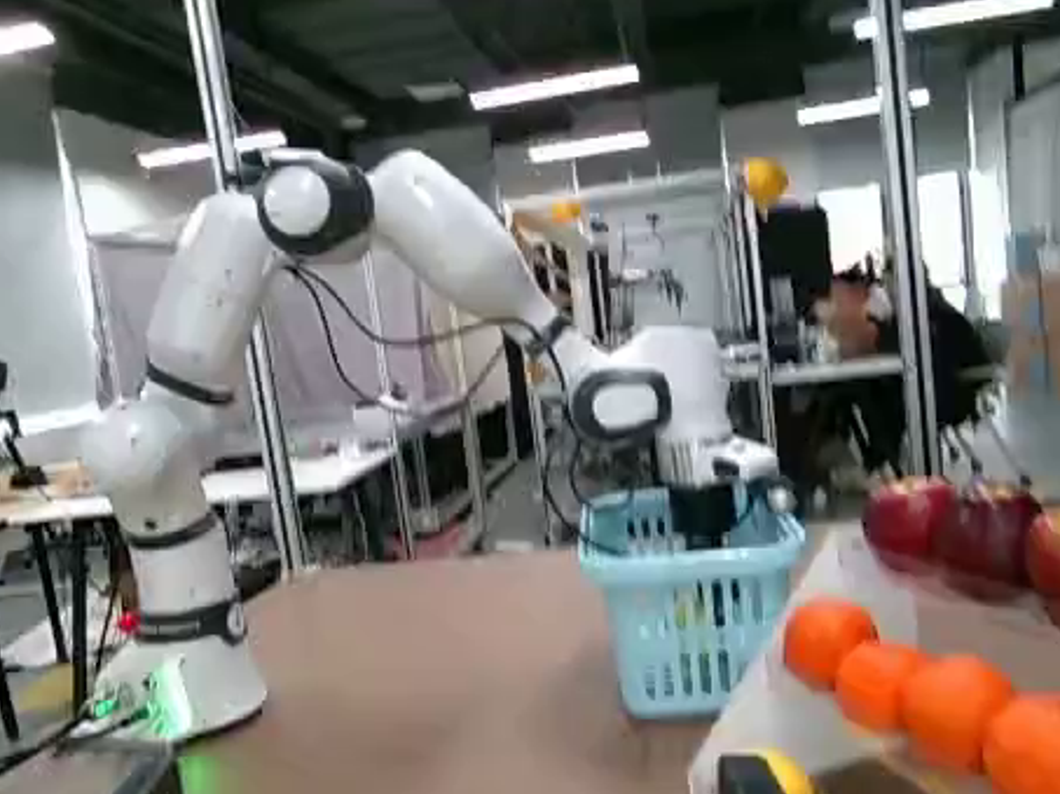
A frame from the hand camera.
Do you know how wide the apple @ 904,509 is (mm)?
56 mm
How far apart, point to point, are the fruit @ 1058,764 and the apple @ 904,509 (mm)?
237 mm
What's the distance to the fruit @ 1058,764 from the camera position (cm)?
50.4 cm
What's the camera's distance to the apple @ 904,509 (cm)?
70.3 cm
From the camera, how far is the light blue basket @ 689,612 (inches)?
35.4 in
